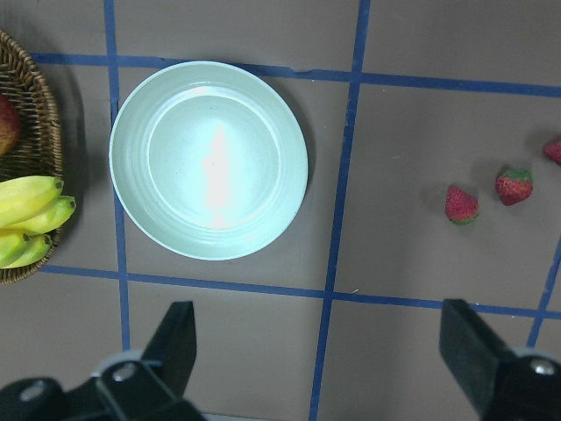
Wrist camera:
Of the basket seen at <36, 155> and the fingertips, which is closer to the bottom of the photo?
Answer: the fingertips
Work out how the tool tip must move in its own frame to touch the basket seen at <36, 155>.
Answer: left: 279 mm / up: 38 mm / forward: 273 mm
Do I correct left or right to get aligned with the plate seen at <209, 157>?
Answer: left
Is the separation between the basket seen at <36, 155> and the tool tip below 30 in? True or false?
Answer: true
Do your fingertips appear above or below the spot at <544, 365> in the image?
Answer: above
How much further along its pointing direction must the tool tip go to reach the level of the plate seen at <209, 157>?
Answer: ~270 mm
